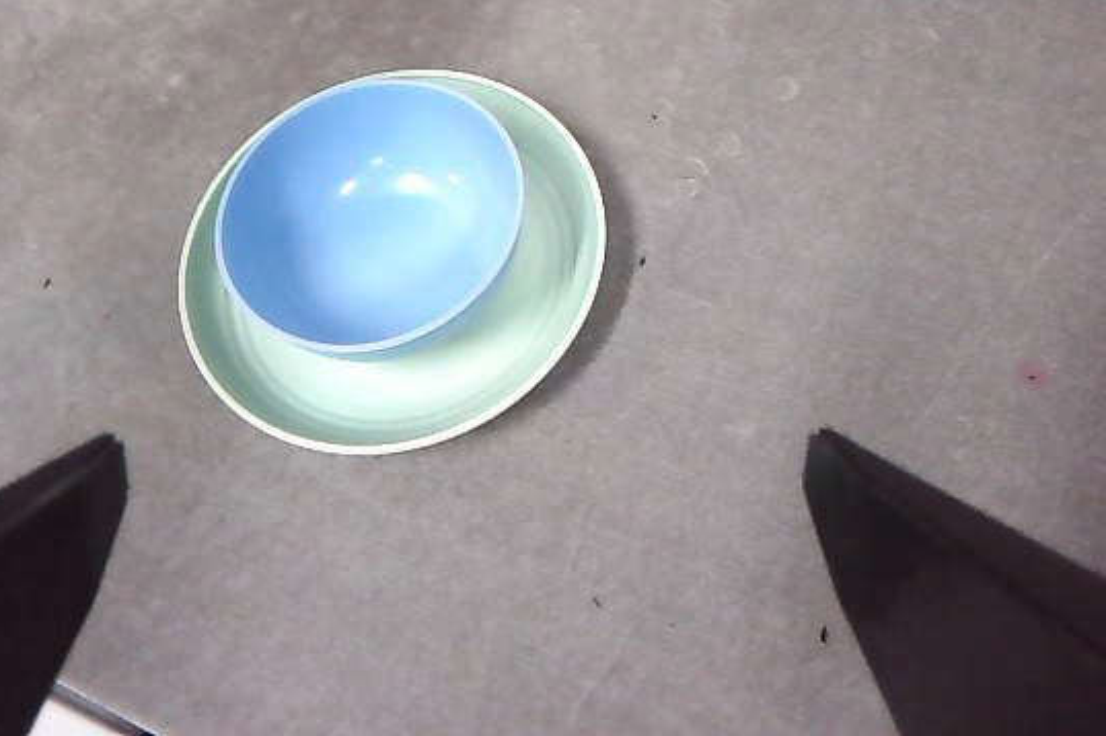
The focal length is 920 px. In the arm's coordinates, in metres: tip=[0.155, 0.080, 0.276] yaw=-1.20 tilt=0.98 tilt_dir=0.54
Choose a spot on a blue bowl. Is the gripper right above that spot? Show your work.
Blue bowl: at (369, 221)
Spot straight below the gripper: (629, 714)
Gap right in the image ≈ -0.108 m
Gap up in the image ≈ 0.218 m
Image right, in the arm's axes = (cos(yaw), sin(yaw)) = (cos(-1.20), sin(-1.20)) = (0.362, -0.932)
Image up, in the arm's axes = (-sin(yaw), cos(yaw)) = (0.932, 0.362)
Move = gap right · image right + gap up · image up = -0.108 · (0.362, -0.932) + 0.218 · (0.932, 0.362) = (0.164, 0.180) m
New position = tip + move = (0.155, 0.080) + (0.164, 0.180) = (0.319, 0.260) m
Length of the move = √(0.164² + 0.180²) = 0.244 m
Lined up (within 0.02 m)? 0.244 ≥ 0.02, so no
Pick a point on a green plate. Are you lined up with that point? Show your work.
Green plate: at (436, 387)
Spot straight below the gripper: (629, 714)
Gap right in the image ≈ -0.073 m
Gap up in the image ≈ 0.128 m
Image right, in the arm's axes = (cos(yaw), sin(yaw)) = (cos(-1.20), sin(-1.20)) = (0.362, -0.932)
Image up, in the arm's axes = (-sin(yaw), cos(yaw)) = (0.932, 0.362)
Move = gap right · image right + gap up · image up = -0.073 · (0.362, -0.932) + 0.128 · (0.932, 0.362) = (0.093, 0.114) m
New position = tip + move = (0.155, 0.080) + (0.093, 0.114) = (0.248, 0.194) m
Length of the move = √(0.093² + 0.114²) = 0.147 m
Lined up (within 0.02 m)? 0.147 ≥ 0.02, so no
